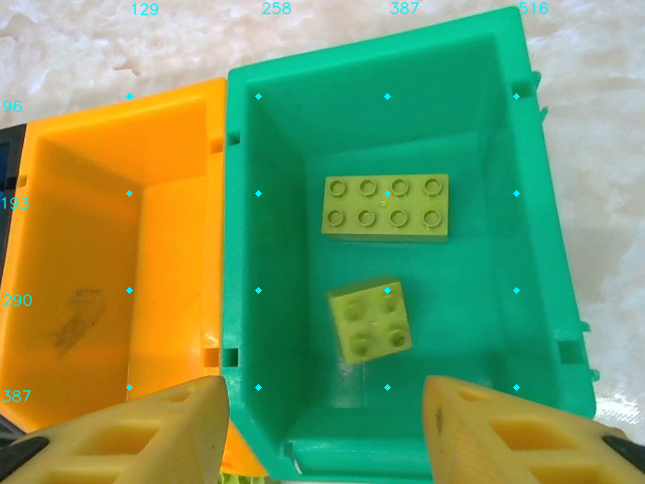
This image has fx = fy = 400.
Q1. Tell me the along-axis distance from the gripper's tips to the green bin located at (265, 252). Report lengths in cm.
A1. around 8.4 centimeters

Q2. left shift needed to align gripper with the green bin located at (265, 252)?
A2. yes

